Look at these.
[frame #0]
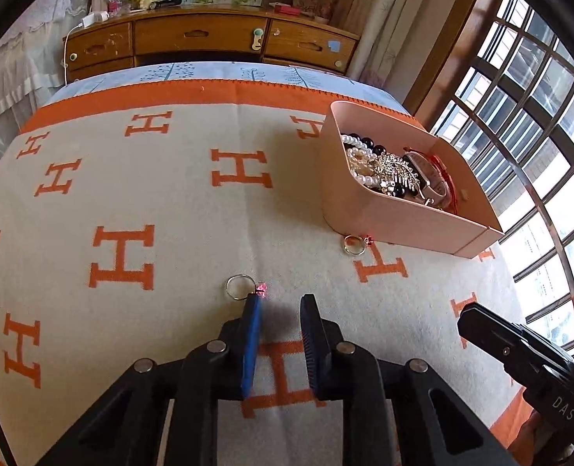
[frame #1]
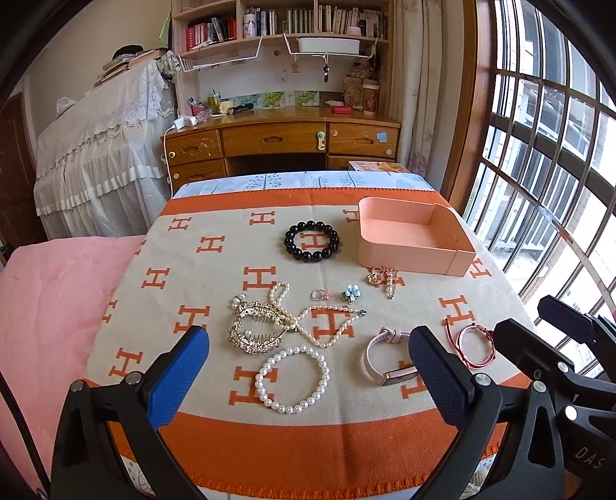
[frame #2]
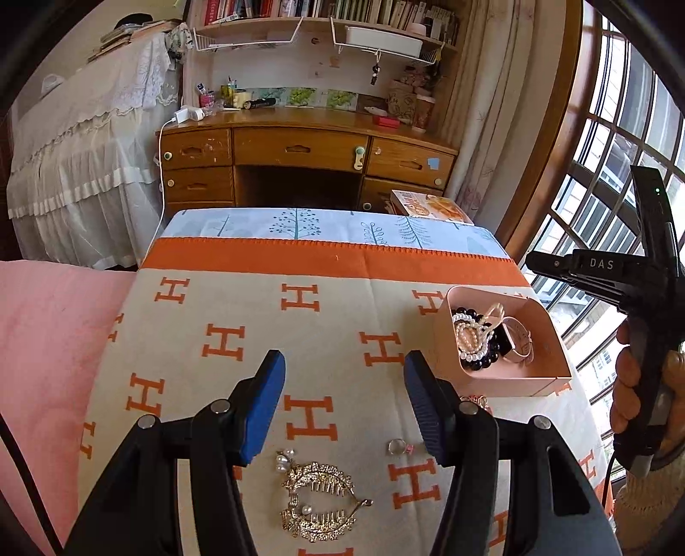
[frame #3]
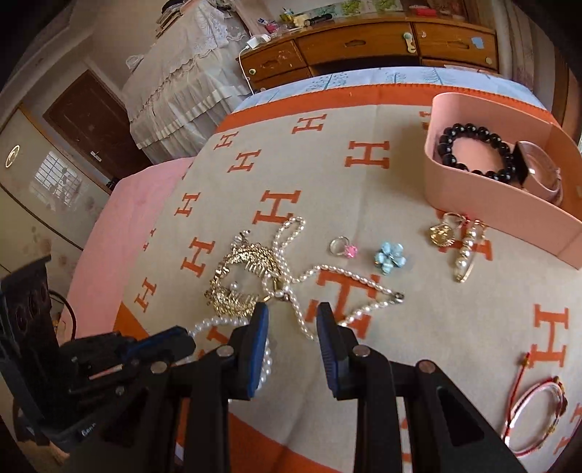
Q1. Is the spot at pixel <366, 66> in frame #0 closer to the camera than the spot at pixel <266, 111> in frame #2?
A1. yes

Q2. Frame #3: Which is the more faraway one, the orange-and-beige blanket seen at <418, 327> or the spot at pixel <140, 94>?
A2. spot at pixel <140, 94>

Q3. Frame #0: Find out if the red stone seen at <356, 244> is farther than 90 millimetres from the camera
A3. yes

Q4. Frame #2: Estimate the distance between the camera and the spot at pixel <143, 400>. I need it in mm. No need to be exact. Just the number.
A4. 196

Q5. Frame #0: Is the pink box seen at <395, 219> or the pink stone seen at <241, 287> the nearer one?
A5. pink stone

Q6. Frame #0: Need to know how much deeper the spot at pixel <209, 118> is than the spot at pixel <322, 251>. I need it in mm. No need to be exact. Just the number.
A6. 55

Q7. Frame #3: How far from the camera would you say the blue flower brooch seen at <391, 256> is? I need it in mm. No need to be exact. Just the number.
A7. 138

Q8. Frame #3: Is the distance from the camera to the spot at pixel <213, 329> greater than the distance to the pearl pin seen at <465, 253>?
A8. yes

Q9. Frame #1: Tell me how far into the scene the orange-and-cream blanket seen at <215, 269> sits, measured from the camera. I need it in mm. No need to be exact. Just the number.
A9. 334

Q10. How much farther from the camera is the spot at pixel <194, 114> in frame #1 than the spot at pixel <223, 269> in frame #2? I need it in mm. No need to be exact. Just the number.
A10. 816

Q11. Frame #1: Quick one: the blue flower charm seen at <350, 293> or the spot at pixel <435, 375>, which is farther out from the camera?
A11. blue flower charm seen at <350, 293>

